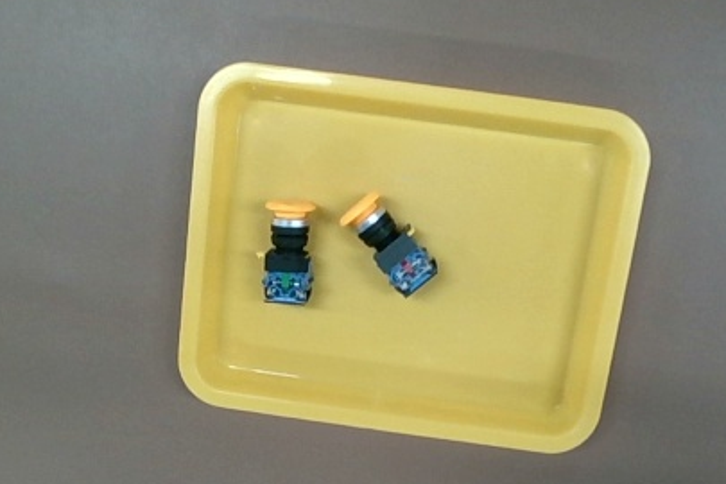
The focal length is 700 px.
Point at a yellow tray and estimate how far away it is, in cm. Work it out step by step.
Location: (518, 192)
Edge pixels: (189, 229), (625, 287)
Size in pixels = sqrt((625 - 189)^2 + (287 - 229)^2) = 440 px
Real size: about 33.1 cm
Depth = focal length * real size / size in pixels = 700 * 33.1 / 440 = 52.7 cm
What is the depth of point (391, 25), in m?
0.519
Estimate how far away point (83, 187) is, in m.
0.553
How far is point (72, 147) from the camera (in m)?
0.548
